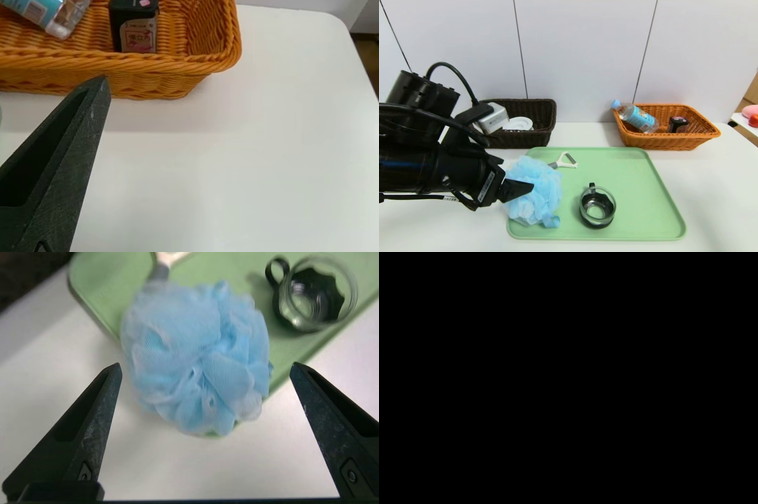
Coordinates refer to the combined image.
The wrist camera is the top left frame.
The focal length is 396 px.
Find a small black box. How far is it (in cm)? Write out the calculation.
Pixel: (133, 16)
Endpoints: (110, 18), (156, 18)
Span in pixels = 156 - 110 = 46 px
Actual span ≈ 4.1 cm
Distance = focal length * actual span / span in pixels = 396 * 4.1 / 46 = 35.3 cm
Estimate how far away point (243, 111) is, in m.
0.437
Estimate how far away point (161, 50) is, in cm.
45.1
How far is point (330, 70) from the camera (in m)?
0.514
